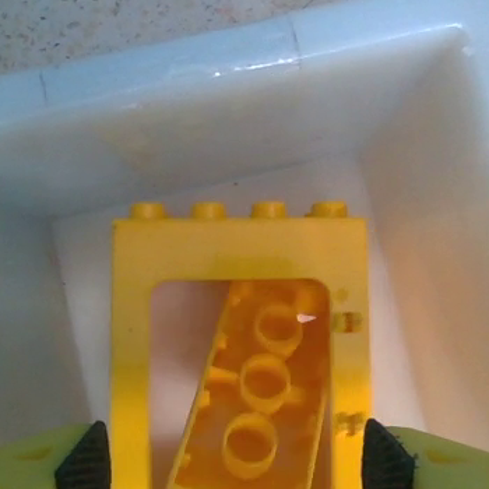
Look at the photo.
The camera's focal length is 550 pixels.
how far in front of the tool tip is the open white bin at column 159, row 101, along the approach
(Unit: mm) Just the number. 32
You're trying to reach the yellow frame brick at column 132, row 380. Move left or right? left
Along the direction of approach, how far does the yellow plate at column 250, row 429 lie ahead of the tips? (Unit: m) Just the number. 0.032
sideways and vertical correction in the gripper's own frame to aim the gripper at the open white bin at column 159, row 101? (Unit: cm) 1.4 left / 5.3 up
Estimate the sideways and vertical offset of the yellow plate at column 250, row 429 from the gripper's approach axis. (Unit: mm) 3 right / 26 down
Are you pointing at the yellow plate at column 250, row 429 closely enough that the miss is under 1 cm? Nope
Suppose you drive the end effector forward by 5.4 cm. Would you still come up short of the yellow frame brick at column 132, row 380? Nope
